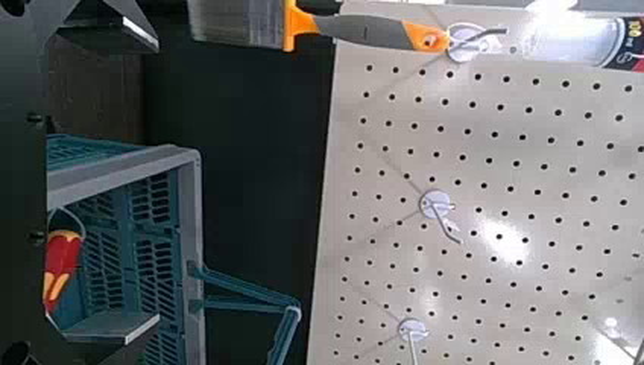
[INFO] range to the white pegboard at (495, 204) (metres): 0.377
